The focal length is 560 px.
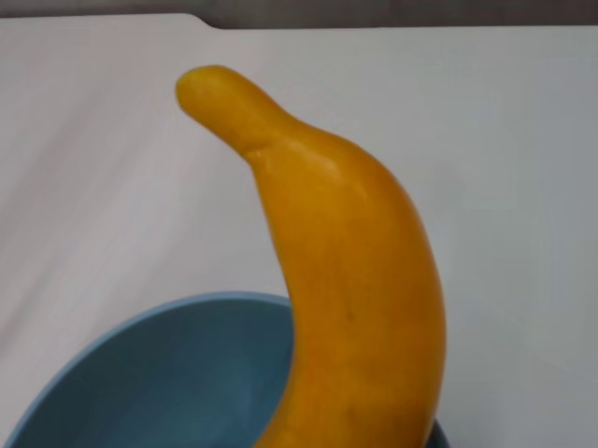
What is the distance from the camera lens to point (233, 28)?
0.548 m

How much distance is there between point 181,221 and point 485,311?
0.676 ft

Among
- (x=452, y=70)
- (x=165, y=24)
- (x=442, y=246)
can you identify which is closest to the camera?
(x=442, y=246)

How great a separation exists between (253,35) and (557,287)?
32.8 cm

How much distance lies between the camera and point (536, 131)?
14.11 inches

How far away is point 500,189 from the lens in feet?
1.118

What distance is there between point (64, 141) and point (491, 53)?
340 mm

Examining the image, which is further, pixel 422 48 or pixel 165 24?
pixel 165 24

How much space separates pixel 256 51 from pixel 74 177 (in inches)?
7.07

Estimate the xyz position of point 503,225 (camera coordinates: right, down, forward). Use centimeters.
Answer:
(11.3, 0.0, 32.6)

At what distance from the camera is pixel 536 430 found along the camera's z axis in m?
0.263

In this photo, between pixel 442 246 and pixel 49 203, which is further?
pixel 49 203

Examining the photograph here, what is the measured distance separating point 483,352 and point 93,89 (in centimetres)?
39.5

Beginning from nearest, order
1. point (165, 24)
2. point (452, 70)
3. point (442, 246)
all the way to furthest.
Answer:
point (442, 246) < point (452, 70) < point (165, 24)

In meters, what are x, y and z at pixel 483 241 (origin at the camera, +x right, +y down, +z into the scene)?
(0.101, 0.009, 0.324)

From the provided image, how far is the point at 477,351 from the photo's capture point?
0.950ft

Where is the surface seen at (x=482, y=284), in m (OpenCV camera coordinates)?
(0.096, 0.032, 0.309)

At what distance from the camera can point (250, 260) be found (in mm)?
354

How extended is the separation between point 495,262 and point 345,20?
0.291 metres

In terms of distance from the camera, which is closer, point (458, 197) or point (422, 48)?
point (458, 197)

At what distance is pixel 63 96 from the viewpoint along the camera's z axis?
50.6 centimetres

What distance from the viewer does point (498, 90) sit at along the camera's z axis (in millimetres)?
386

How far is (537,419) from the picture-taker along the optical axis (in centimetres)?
26.6
